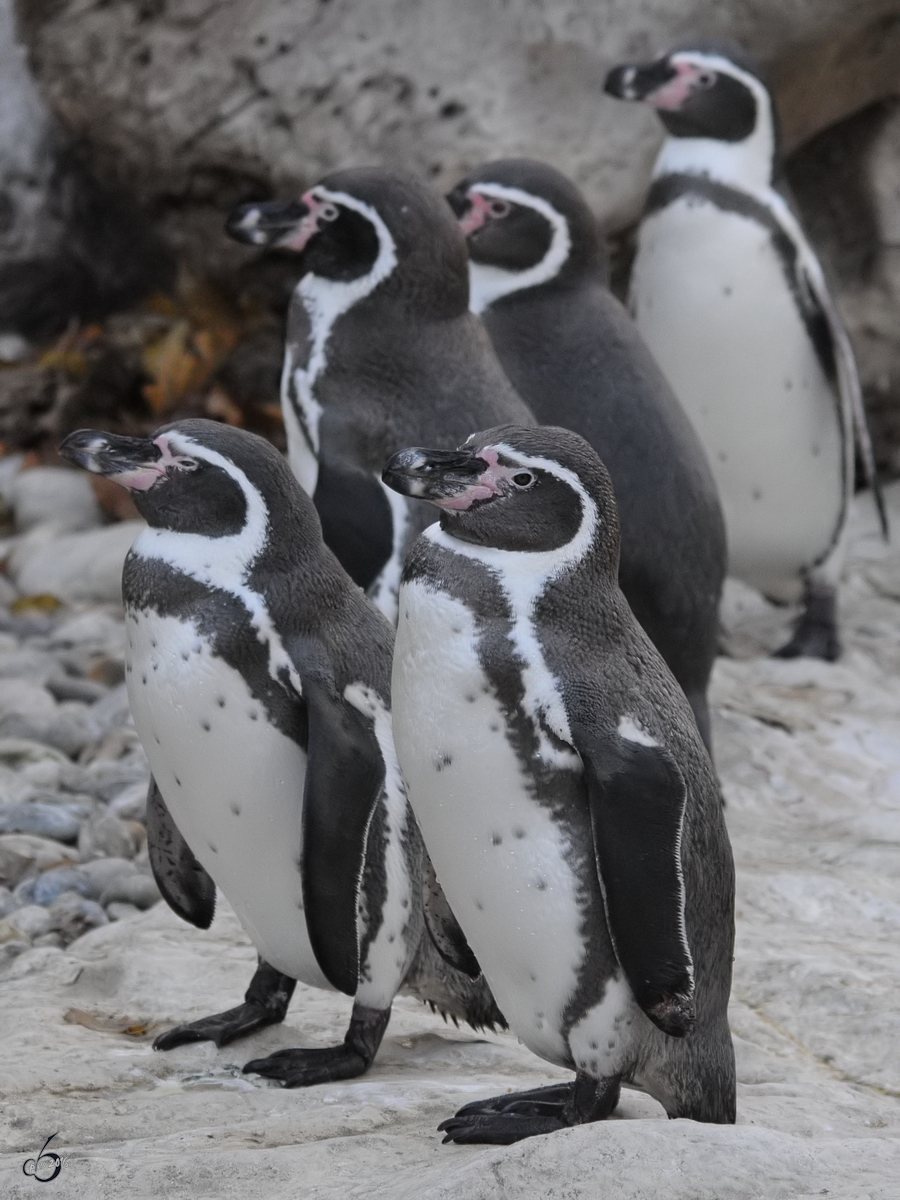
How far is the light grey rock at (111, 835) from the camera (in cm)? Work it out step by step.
Edges: (78, 835), (144, 835)
Physical span ≈ 16.0 cm
Apparent span = 144 - 78 = 66 px
Focal length ≈ 3470 px
Distance = focal length × physical span / apparent span = 3470 × 16.0 / 66 = 841.2 cm
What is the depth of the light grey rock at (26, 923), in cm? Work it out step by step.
Edges: (0, 923), (51, 923)
Physical span ≈ 11.0 cm
Apparent span = 51 - 0 = 51 px
Distance = focal length × physical span / apparent span = 3470 × 11.0 / 51 = 748.4 cm
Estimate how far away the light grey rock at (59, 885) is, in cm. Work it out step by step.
Edges: (31, 897), (95, 887)
Physical span ≈ 15.1 cm
Apparent span = √((95 - 31)² + (897 - 887)²) = 65 px
Distance = focal length × physical span / apparent span = 3470 × 15.1 / 65 = 806.1 cm
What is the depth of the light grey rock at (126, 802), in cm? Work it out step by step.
Edges: (140, 781), (140, 820)
Physical span ≈ 10.0 cm
Apparent span = 820 - 781 = 39 px
Distance = focal length × physical span / apparent span = 3470 × 10.0 / 39 = 889.7 cm
